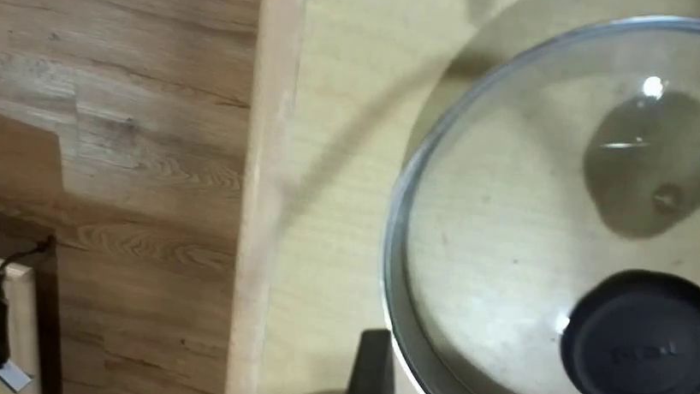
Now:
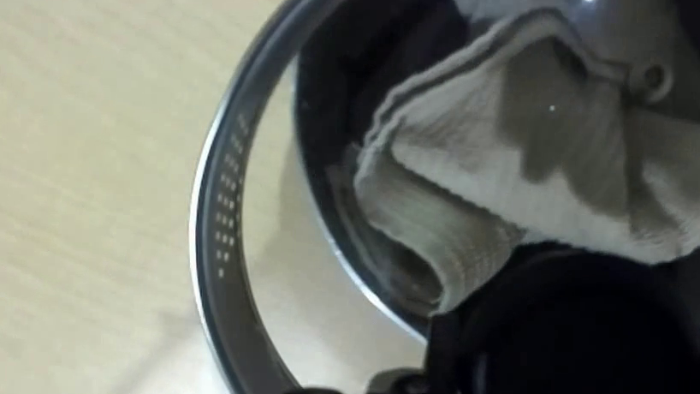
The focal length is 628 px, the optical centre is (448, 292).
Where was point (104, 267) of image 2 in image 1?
hidden
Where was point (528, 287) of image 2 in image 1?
moved
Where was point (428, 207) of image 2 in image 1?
out of view
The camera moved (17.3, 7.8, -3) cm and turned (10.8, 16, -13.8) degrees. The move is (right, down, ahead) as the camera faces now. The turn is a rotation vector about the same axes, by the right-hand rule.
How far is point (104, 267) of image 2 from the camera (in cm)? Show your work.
In image 1: hidden, so can't triangulate
Depth ≈ 32.0 cm
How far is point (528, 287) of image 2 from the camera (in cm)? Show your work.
In image 1: it moved, so can't triangulate
Depth ≈ 13.0 cm
